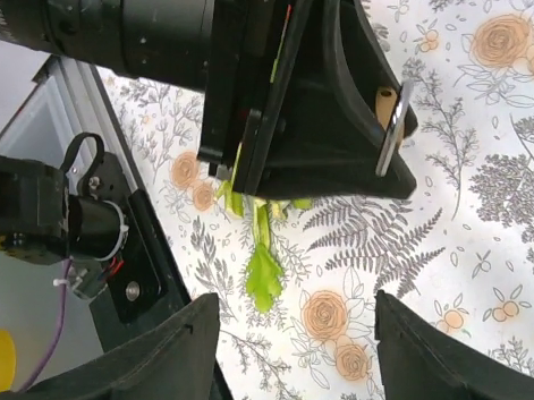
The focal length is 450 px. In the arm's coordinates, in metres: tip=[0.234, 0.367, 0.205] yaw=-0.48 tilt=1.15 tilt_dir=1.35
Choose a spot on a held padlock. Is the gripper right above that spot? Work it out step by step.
Held padlock: at (388, 109)
Spot straight below the gripper: (437, 320)
Offset right in the image ≈ 0.014 m (as if seen from straight overhead; perspective puts the point's pixel left of the landing spot)
Offset up in the image ≈ 0.094 m
Image right, in the arm's axes = (cos(yaw), sin(yaw)) = (cos(-0.48), sin(-0.48)) = (0.887, -0.462)
Image up, in the arm's axes = (-sin(yaw), cos(yaw)) = (0.462, 0.887)
Move = offset right × image right + offset up × image up = 0.014 × (0.887, -0.462) + 0.094 × (0.462, 0.887) = (0.056, 0.077) m
Target = tip + move = (0.234, 0.367) + (0.056, 0.077) = (0.290, 0.444) m
Length of the move = √(0.056² + 0.077²) = 0.095 m
Lined up (within 0.02 m)? 0.095 ≥ 0.02, so no
